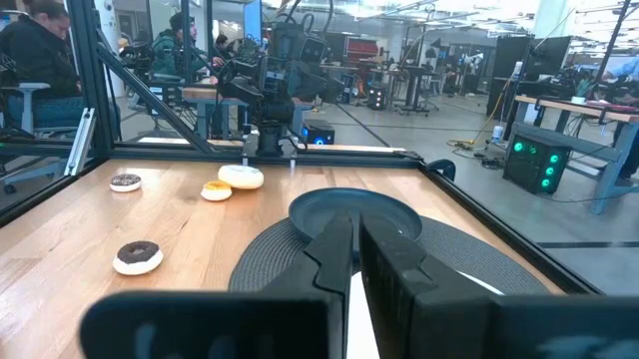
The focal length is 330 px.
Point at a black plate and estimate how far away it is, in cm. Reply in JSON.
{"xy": [316, 205], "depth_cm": 51.1}
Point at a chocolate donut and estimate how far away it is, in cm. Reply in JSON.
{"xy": [125, 182], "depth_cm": 55.6}
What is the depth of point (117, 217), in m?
0.46
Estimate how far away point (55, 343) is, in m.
0.27
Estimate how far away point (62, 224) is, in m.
0.44
